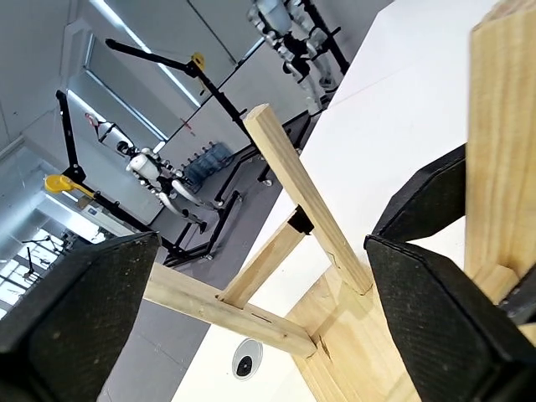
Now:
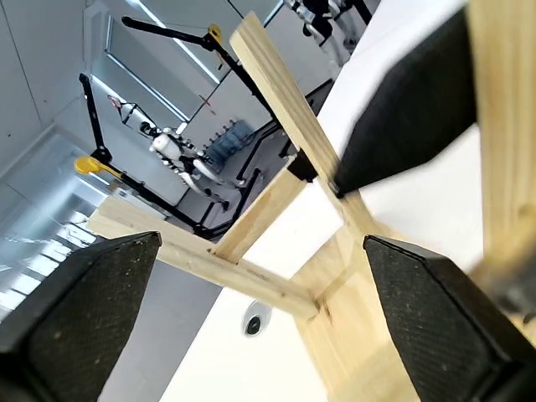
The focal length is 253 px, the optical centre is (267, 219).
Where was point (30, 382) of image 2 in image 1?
on the gripper
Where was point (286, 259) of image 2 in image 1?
[276, 298]
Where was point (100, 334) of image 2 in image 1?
on the gripper
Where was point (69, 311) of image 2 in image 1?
on the gripper
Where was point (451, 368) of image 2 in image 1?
on the gripper
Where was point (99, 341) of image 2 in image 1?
on the gripper
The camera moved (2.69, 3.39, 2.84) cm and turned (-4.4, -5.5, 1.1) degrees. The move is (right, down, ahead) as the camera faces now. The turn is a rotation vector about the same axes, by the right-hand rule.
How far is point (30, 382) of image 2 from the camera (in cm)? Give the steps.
Match in image 1: it moves with the camera, so can't triangulate
Depth ≈ 4.5 cm
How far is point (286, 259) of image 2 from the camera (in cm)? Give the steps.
Match in image 1: (276, 298)
Lens distortion: small
Corrected for the turn = (276, 298) rotated by (4.4, 5.5, -1.1) degrees = (301, 277)
Parallax in y = 277 − 259 = 18 px
Pixels from centre = 277 − 219 = 58 px
Depth = (focal length × move down − pixels from centre × move ahead) ÷ parallax = (253 × 3.39 − 58 × 2.84) ÷ 18 = (857.67 − 164.72) ÷ 18 = 692.95 ÷ 18 = 38.5 cm
